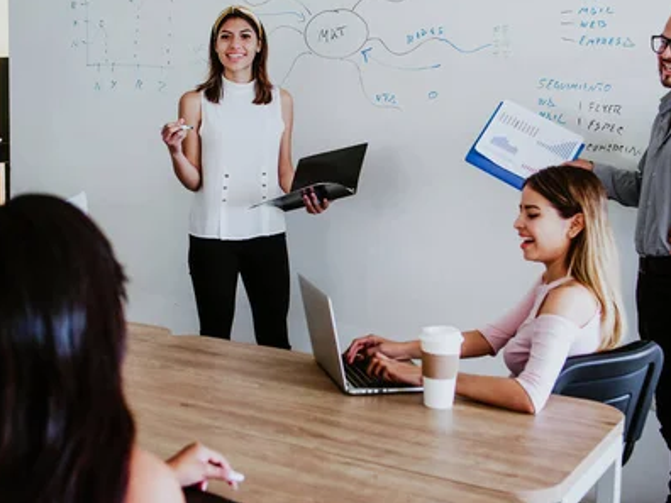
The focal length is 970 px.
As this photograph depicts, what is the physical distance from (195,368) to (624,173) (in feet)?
4.69

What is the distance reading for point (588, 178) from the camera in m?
2.08

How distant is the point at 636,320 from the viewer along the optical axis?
297 cm

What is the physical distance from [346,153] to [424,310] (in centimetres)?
64

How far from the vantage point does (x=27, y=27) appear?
13.5 ft

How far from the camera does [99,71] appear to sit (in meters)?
3.92

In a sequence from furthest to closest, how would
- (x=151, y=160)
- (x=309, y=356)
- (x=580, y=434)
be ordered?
(x=151, y=160) → (x=309, y=356) → (x=580, y=434)

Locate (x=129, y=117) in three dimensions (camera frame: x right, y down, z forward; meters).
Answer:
(-0.83, -0.54, 3.86)

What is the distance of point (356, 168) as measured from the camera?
2.95 metres

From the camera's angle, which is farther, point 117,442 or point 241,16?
point 241,16

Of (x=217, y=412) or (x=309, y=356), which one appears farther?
(x=309, y=356)

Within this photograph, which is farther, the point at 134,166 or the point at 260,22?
the point at 134,166

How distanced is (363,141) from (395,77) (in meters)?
0.25

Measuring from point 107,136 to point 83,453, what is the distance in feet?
10.6

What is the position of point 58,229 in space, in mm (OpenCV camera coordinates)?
(-247, -20, 852)

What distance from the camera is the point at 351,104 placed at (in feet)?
11.1

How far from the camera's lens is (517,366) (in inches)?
80.2

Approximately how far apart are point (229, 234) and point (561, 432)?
1.68 meters

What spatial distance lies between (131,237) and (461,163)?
4.88 feet

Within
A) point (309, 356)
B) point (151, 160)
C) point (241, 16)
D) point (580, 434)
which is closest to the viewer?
point (580, 434)

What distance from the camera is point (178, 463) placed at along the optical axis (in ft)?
4.40

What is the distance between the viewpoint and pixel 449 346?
1.74 meters

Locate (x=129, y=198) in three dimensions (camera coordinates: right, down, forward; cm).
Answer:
(-84, -21, 392)
